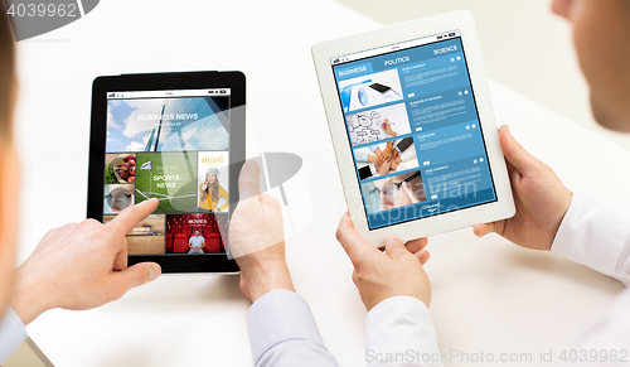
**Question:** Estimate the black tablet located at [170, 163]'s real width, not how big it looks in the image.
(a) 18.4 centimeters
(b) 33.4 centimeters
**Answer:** (a)

